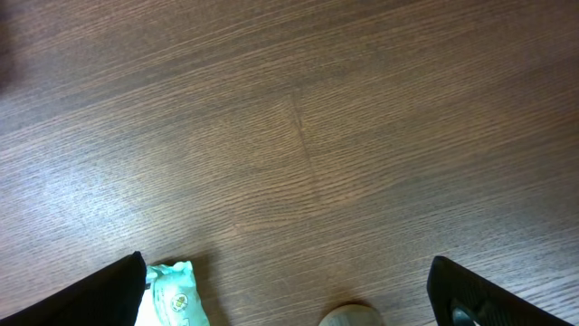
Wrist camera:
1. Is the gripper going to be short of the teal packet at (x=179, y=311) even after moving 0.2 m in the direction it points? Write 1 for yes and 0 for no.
0
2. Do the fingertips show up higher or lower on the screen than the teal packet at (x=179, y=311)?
The fingertips are higher in the photo.
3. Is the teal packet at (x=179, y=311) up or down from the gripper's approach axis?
Go down.
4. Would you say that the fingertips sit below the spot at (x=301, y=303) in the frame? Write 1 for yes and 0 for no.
0.
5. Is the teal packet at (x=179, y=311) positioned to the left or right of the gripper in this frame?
Hmm, left.
